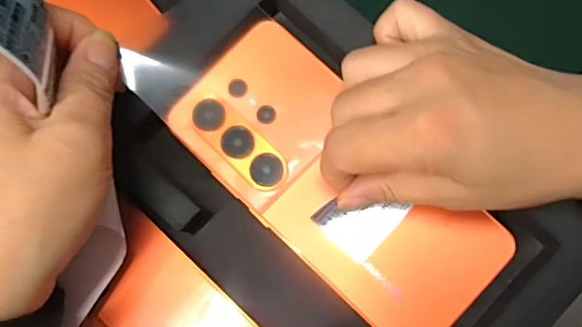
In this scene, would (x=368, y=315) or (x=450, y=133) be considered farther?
(x=368, y=315)

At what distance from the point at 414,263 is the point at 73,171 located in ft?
0.495

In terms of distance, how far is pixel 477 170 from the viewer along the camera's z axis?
17.9 centimetres

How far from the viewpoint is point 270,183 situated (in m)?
0.243

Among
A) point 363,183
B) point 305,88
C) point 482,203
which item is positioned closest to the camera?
point 482,203

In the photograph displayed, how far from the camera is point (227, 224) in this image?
0.825 feet

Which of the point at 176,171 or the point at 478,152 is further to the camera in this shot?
the point at 176,171

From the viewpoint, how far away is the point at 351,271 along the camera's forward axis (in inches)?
9.06

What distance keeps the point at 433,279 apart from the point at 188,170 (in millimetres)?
132

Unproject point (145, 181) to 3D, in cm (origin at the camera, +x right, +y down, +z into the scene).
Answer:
(-6.7, 0.9, 23.8)

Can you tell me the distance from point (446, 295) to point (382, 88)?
0.338 feet

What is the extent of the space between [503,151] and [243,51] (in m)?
0.139

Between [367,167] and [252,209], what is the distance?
0.243 ft

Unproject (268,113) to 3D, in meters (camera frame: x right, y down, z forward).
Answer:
(-0.010, -0.024, 0.249)

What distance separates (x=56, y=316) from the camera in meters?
0.209

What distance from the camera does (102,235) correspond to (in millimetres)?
224

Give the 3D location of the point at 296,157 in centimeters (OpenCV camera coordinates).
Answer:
(0.3, -0.3, 24.4)

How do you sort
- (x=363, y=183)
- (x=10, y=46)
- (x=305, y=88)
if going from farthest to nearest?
(x=305, y=88), (x=363, y=183), (x=10, y=46)

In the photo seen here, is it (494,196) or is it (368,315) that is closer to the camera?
(494,196)

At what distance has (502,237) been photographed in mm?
225

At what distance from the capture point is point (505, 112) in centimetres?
18.0

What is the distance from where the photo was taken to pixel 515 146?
0.177 m
